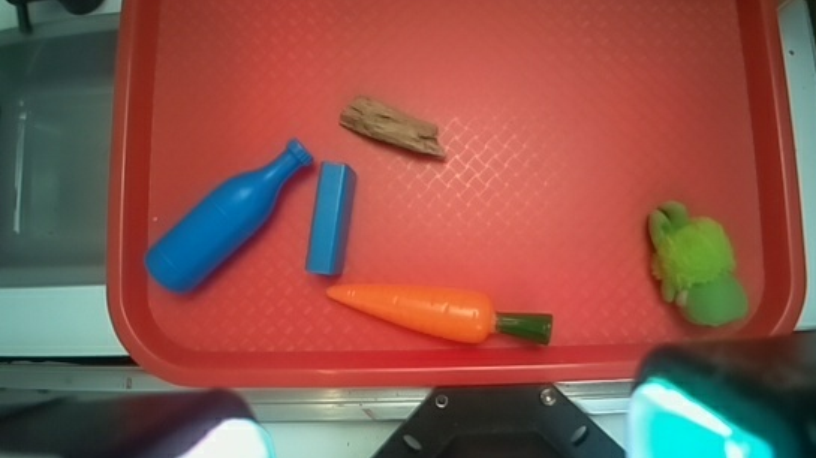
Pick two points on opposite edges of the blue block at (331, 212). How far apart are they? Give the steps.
Actual size ≈ 6.3 cm
Edges: (323, 276), (339, 163)
Apparent size = √((339 - 323)² + (276 - 163)²) = 114 px
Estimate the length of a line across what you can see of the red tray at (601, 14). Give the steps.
Actual size ≈ 42.8 cm
Edges: (113, 139), (792, 139)
Apparent size = 792 - 113 = 679 px
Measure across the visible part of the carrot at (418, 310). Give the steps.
Actual size ≈ 11.9 cm
Edges: (342, 302), (550, 326)
Apparent size = √((550 - 342)² + (326 - 302)²) = 209 px
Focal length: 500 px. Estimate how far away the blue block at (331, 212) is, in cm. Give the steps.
Depth = focal length · actual size / apparent size = 500 · 6.3 / 114 = 27.6 cm
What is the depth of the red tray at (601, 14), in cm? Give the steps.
Depth = focal length · actual size / apparent size = 500 · 42.8 / 679 = 31.5 cm
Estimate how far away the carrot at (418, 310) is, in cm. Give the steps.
Depth = focal length · actual size / apparent size = 500 · 11.9 / 209 = 28.5 cm
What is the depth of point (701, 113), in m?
0.313
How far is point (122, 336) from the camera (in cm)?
28.1
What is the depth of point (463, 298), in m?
0.276
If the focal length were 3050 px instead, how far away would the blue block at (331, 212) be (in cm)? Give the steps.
Depth = focal length · actual size / apparent size = 3050 · 6.3 / 114 = 168.6 cm
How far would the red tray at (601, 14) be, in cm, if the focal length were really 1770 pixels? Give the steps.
Depth = focal length · actual size / apparent size = 1770 · 42.8 / 679 = 111.6 cm
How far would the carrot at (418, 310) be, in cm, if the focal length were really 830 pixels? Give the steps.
Depth = focal length · actual size / apparent size = 830 · 11.9 / 209 = 47.3 cm
